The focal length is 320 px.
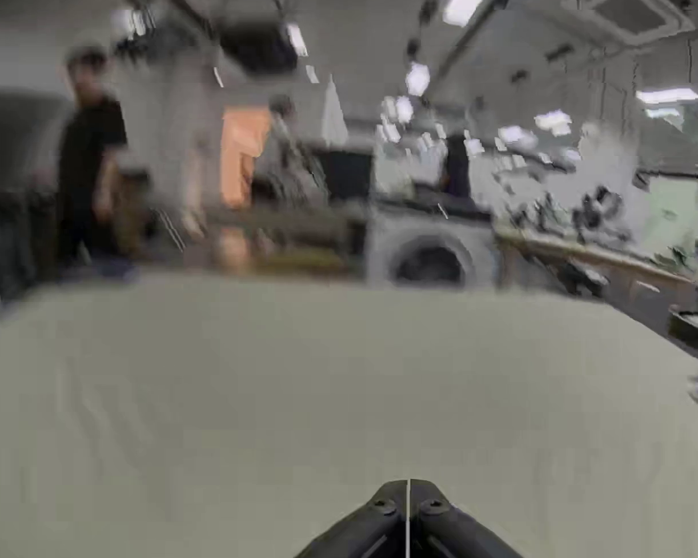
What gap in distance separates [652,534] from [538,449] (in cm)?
18.7

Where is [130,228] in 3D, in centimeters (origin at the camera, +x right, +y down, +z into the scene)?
(-322.4, -86.4, 417.8)

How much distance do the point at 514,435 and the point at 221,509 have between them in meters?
0.358

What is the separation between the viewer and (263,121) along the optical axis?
19.503 ft

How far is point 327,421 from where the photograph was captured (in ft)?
1.239

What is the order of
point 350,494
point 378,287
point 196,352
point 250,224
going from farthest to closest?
point 250,224, point 378,287, point 196,352, point 350,494

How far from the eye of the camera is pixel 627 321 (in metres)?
0.879

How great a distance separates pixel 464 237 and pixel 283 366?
1211 millimetres

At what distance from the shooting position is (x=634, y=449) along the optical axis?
288mm

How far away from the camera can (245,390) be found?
1.408 feet

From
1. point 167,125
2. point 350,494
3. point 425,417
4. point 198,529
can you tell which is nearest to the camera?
point 198,529

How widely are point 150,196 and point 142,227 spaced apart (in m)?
1.255

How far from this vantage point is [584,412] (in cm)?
38.4

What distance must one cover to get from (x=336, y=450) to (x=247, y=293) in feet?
2.056

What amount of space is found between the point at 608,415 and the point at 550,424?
0.126 m

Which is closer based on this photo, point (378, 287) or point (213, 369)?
point (213, 369)

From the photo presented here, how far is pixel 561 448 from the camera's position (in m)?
0.315

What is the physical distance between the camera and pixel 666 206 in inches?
131.72

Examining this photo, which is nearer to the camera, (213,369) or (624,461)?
(624,461)

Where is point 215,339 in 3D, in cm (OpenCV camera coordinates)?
(-25.2, 10.4, 57.5)

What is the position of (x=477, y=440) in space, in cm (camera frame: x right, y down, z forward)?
(15.6, 19.8, 34.3)

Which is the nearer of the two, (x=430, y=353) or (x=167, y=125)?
(x=430, y=353)

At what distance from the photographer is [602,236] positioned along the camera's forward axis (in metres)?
3.477
